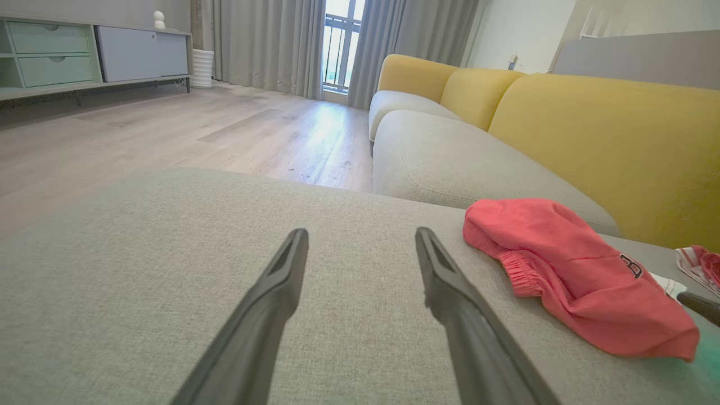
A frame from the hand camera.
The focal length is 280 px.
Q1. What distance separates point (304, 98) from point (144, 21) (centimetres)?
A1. Approximately 163 cm.

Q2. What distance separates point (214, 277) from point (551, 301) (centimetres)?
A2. Approximately 28 cm.

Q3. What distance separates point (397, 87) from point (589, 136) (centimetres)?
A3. Approximately 207 cm.

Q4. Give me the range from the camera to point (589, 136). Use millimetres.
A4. Its depth is about 845 mm.

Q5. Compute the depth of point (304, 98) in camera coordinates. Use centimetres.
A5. Roughly 335 cm.

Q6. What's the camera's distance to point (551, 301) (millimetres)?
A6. Close to 227 mm.

